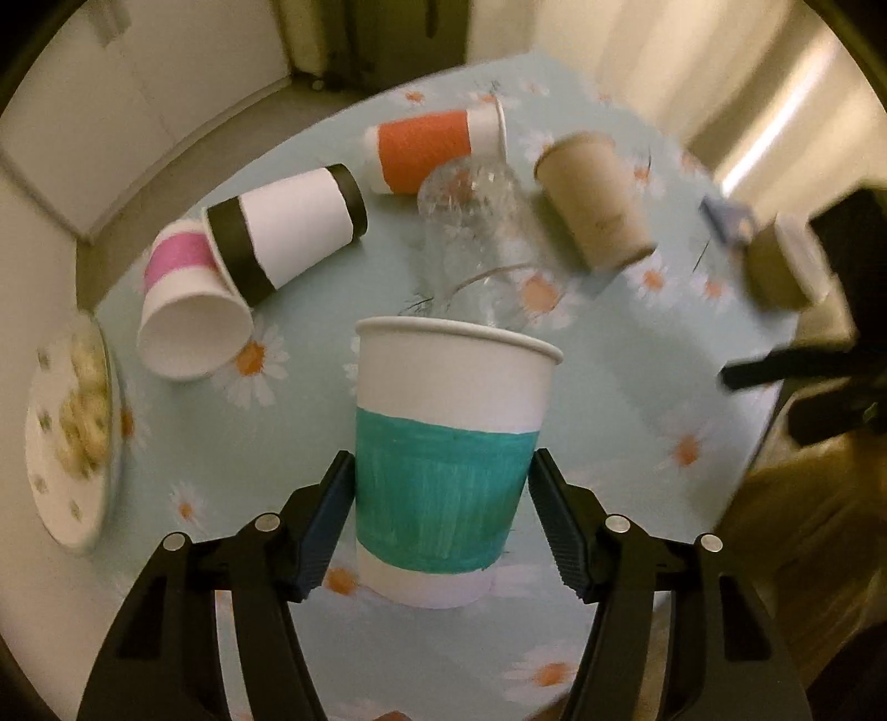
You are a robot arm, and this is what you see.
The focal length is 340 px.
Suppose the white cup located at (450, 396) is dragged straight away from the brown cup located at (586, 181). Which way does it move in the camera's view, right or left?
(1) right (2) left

2

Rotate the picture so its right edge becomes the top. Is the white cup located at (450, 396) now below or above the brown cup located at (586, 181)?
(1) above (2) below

2

